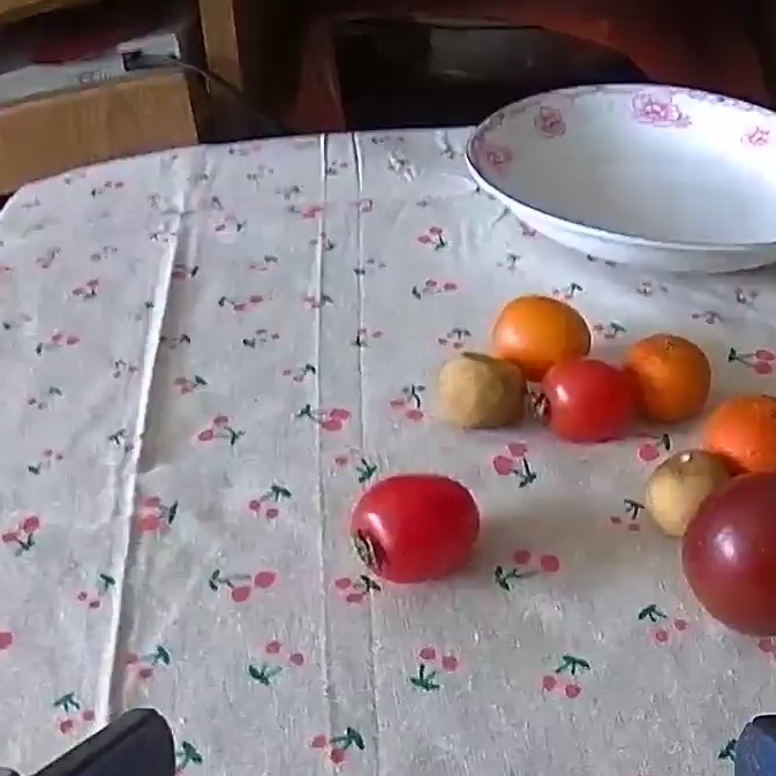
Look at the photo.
Which half of the photo should I crop off to keep the part of the white plate at (637, 174), right or left?
left
With sorted(objs, key=lambda o: -o.x), would the white plate at (637, 174) appear after or before a detection at the image's centre column?
before
